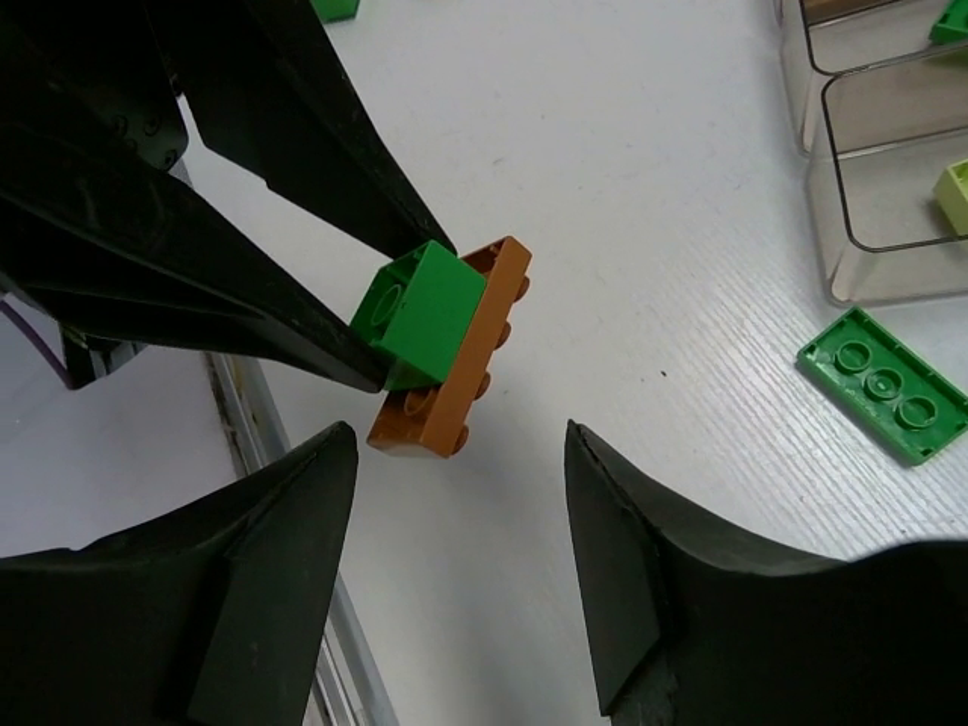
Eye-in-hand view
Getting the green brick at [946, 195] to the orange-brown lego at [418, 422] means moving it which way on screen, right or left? Left
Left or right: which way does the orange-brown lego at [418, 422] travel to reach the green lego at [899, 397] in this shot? Right
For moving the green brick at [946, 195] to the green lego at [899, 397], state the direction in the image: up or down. Down
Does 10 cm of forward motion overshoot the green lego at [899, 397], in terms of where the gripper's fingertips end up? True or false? True
